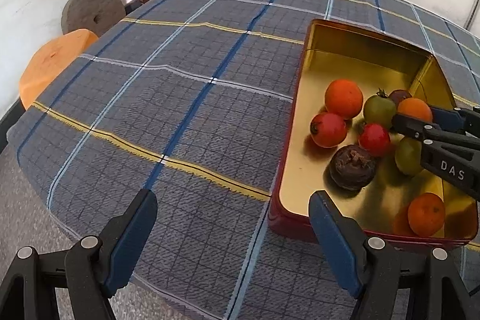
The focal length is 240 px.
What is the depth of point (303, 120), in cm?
23.4
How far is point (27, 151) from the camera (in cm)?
22.7
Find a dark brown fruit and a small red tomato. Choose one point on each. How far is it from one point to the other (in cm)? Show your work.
Dark brown fruit: at (353, 166), depth: about 17.4 cm
Small red tomato: at (328, 130), depth: about 19.3 cm
Gap in the image plane: about 3.2 cm
Depth gap = 19.3 - 17.4 = 1.9 cm
Straight-line distance = sqrt(gap in the image plane^2 + depth gap^2) = sqrt(3.2^2 + 1.9^2) = 3.7 cm
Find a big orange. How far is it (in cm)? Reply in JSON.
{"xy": [344, 97], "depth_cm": 20.9}
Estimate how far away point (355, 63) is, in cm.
28.0
